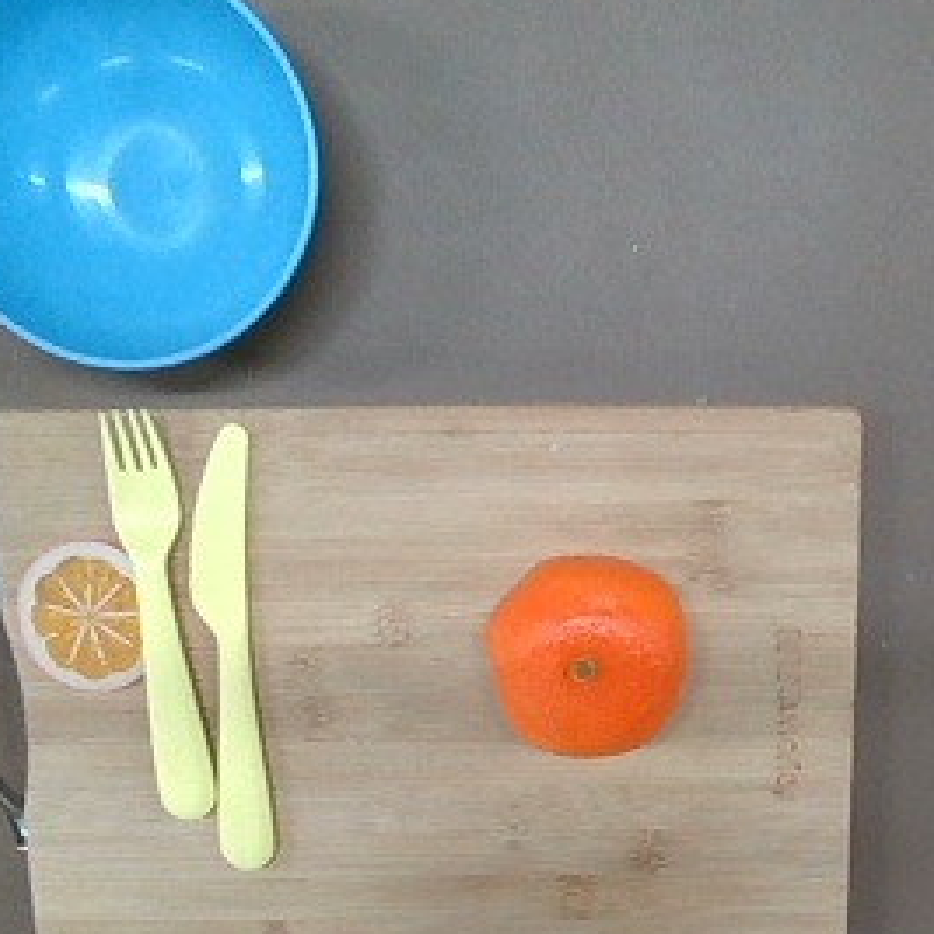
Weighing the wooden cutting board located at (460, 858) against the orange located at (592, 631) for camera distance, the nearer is the orange.
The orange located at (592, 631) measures 2.7 inches across.
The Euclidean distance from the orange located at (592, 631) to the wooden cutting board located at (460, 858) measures 5.1 inches.
